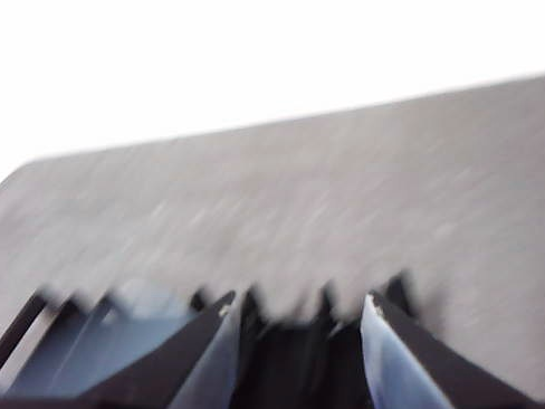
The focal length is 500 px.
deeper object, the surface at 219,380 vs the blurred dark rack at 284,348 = The blurred dark rack at 284,348
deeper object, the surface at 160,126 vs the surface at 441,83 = The surface at 160,126
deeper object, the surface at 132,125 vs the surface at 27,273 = The surface at 132,125
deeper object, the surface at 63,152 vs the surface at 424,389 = The surface at 63,152
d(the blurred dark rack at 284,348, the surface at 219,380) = 379 millimetres
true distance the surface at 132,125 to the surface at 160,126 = 55 millimetres
